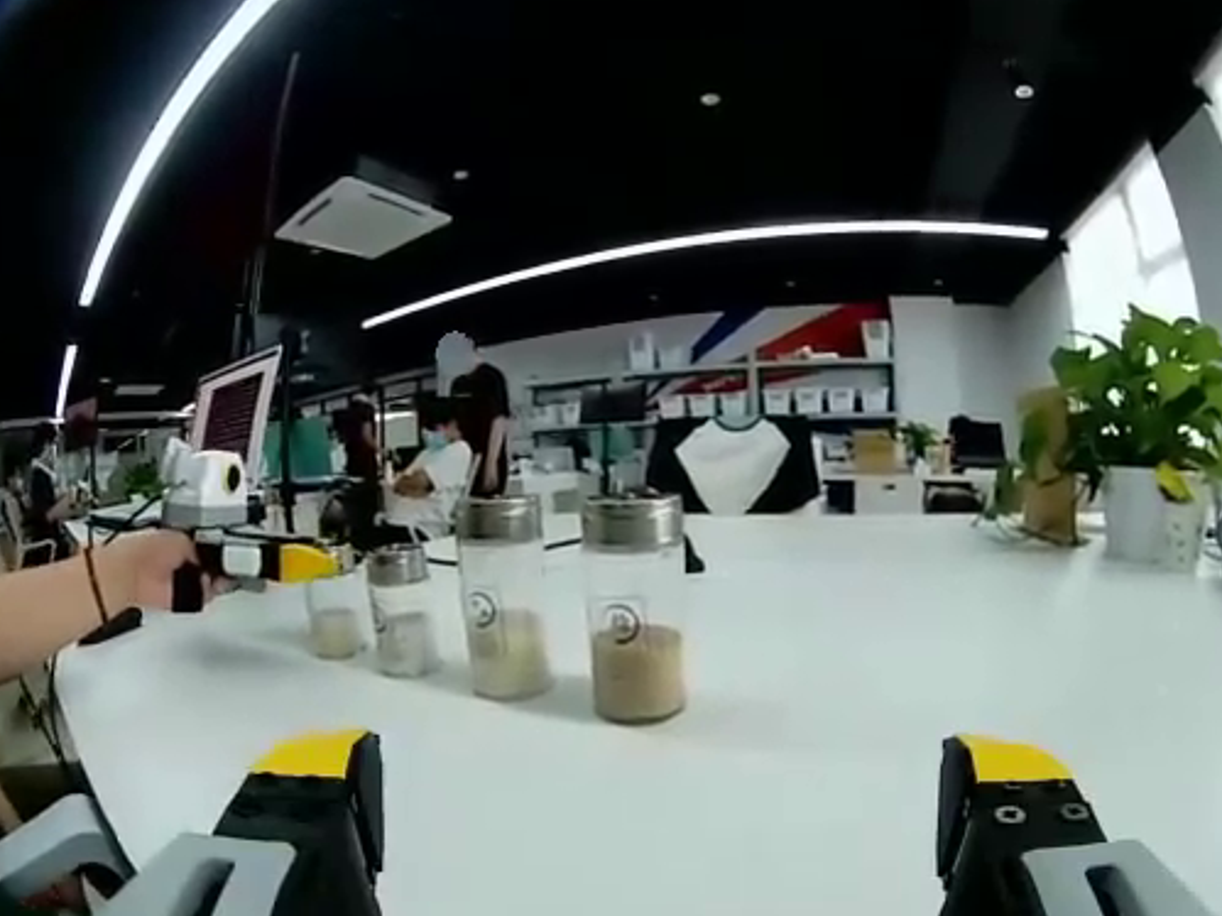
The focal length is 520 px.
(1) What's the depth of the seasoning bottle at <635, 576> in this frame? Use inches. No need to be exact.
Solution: 11 in
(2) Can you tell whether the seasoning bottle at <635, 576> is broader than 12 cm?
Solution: no
